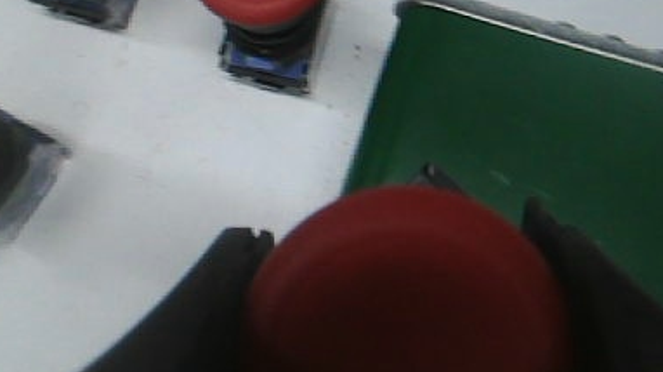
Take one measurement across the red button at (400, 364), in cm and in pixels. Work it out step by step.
Real size ≈ 3.8 cm
Endpoints: (242, 364), (573, 364)
Size in pixels = 573 - 242 = 331 px
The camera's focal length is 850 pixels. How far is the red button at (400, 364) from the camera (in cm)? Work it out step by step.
Depth = focal length · real size / size in pixels = 850 · 3.8 / 331 = 9.8 cm
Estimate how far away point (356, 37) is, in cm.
29.7
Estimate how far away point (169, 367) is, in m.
0.082
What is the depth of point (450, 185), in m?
0.212
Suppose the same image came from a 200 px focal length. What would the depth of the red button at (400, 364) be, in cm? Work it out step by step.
Depth = focal length · real size / size in pixels = 200 · 3.8 / 331 = 2.3 cm
